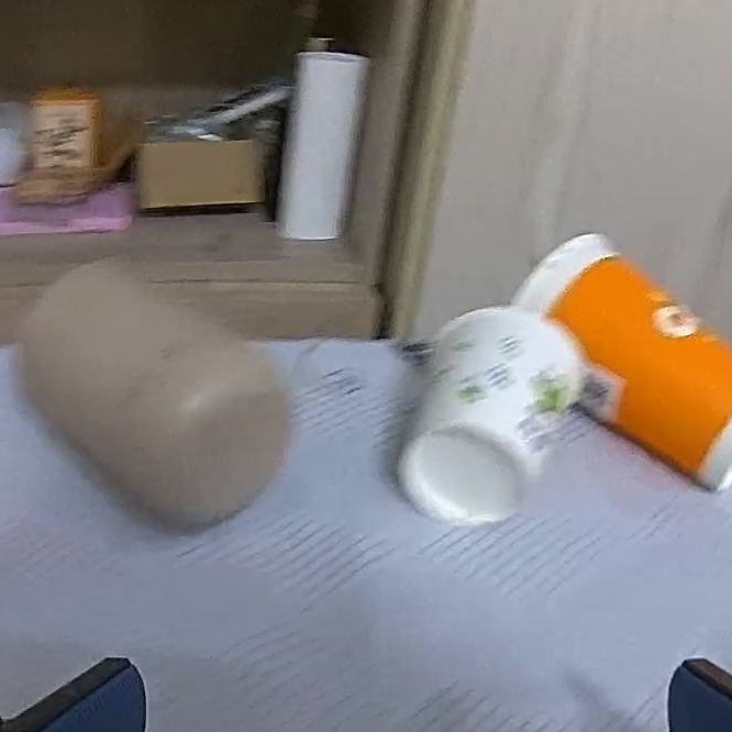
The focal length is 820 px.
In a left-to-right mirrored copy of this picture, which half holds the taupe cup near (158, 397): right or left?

Right.

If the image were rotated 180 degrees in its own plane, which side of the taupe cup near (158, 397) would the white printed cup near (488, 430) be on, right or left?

Left.

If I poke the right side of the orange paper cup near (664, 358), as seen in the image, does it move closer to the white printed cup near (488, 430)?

Yes.

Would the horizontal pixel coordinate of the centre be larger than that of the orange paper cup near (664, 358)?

No.

